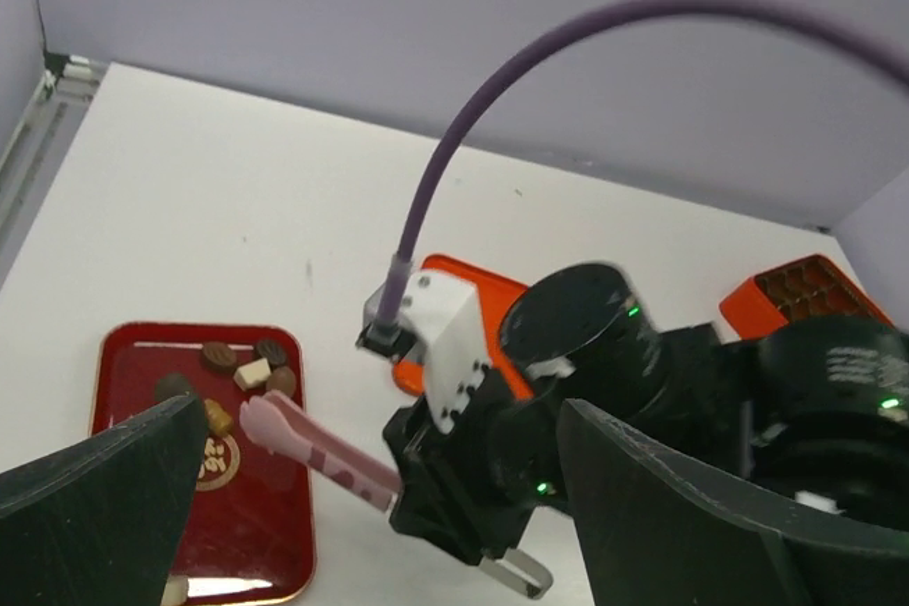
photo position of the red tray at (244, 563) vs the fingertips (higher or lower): Lower
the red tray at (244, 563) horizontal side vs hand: Left
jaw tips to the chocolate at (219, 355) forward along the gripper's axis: 24.0 cm
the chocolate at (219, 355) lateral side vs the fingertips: Left
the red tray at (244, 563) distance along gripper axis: 7.3 cm
